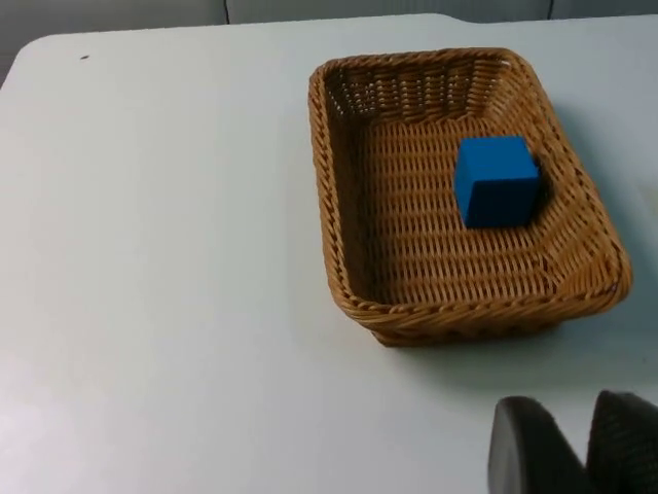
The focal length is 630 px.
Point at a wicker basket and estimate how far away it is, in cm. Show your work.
Position in the image: (344, 237)
Endpoints: (320, 208), (588, 177)
Apparent size = sqrt((588 - 320)^2 + (208 - 177)^2) = 270 px
Actual size ≈ 19.8 cm
Depth = focal length * actual size / apparent size = 630 * 19.8 / 270 = 46.2 cm
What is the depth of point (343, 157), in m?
0.559
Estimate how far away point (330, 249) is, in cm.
43.5
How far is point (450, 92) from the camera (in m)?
0.600
